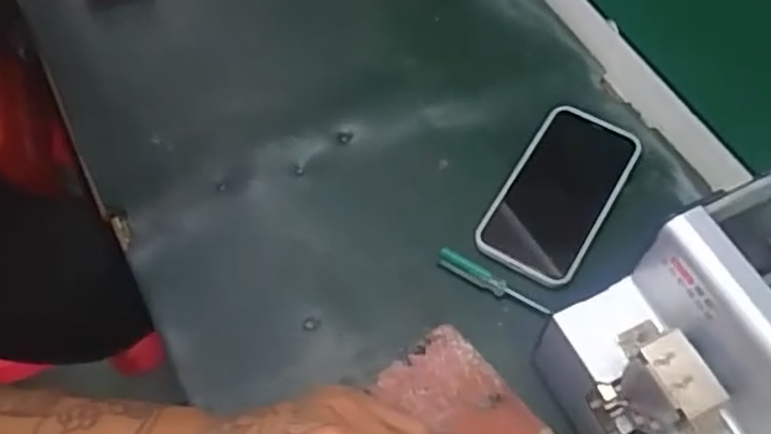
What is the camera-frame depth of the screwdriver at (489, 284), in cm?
53.6
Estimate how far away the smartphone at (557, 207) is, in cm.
57.4
